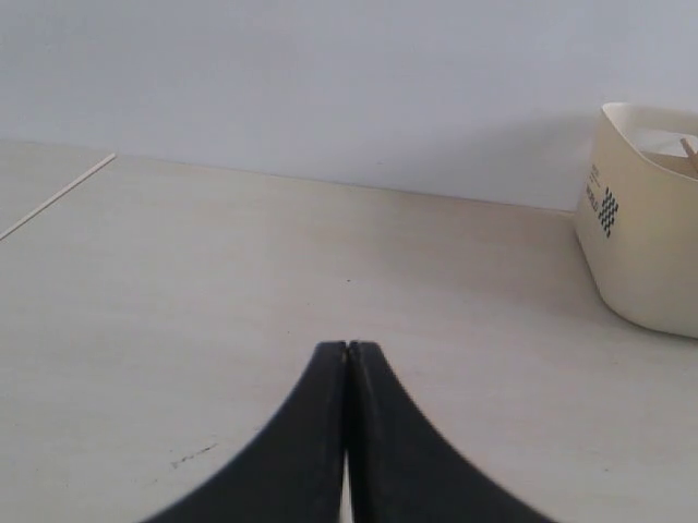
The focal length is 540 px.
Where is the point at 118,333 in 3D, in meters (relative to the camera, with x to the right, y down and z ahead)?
(-0.173, 0.073, 0.408)

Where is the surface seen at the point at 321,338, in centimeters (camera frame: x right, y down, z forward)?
(-2.0, 7.9, 42.2)

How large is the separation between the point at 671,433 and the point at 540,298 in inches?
6.11

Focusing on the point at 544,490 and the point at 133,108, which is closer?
the point at 544,490

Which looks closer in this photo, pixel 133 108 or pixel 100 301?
pixel 100 301

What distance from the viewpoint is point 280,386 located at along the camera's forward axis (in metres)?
0.37

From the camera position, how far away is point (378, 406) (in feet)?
0.28

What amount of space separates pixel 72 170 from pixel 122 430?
419 mm

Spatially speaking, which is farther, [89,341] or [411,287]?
[411,287]

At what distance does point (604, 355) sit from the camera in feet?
1.41

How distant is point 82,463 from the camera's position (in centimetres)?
31.3

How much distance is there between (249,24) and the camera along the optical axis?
59.4 centimetres

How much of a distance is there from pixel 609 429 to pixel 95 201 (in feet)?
1.74

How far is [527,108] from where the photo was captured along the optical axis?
60.5cm

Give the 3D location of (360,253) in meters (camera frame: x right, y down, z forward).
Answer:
(0.014, 0.016, 0.538)

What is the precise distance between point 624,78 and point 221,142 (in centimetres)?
46.3

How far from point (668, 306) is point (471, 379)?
18.3cm

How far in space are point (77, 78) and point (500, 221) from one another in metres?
0.53

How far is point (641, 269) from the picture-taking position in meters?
0.44

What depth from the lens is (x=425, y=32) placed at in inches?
22.66

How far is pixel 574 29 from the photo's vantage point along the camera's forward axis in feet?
1.83

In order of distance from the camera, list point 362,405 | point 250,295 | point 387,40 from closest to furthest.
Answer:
point 362,405 → point 250,295 → point 387,40

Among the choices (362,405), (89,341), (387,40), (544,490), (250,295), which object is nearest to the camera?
(362,405)
